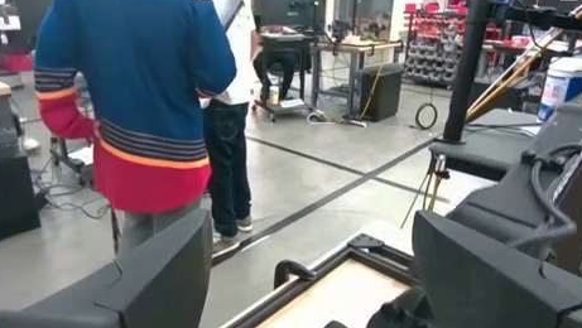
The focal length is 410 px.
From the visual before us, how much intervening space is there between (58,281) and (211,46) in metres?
1.766

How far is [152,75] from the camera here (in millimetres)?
1014

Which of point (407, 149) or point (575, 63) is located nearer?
point (575, 63)

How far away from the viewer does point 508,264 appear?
0.075m

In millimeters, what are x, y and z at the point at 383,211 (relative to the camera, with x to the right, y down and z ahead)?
(668, 344, 3011)

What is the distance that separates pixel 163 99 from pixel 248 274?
1.458m

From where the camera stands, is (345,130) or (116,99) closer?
(116,99)

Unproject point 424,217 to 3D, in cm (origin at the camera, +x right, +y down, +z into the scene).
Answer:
(3.3, 1.3, 10.1)

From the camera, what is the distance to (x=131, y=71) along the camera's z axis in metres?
0.998

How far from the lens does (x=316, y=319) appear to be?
2.402ft

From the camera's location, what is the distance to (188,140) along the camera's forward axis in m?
1.116

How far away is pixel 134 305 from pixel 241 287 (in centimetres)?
221.7

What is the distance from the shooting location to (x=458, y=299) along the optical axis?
8.6 centimetres

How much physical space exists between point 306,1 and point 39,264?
4139mm

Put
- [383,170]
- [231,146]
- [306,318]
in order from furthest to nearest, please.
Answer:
[383,170] > [231,146] > [306,318]

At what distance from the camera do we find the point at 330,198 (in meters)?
3.157

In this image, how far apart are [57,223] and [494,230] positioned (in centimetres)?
289.4

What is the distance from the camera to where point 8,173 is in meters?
2.404

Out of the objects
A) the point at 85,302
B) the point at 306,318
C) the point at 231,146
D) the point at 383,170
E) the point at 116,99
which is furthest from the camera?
the point at 383,170

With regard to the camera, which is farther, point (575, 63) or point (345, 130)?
point (345, 130)

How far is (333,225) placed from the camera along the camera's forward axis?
9.202 feet

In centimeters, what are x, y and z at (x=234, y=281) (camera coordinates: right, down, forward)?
(-31.0, 63.8, 221.3)

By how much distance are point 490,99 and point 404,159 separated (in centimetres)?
273.3
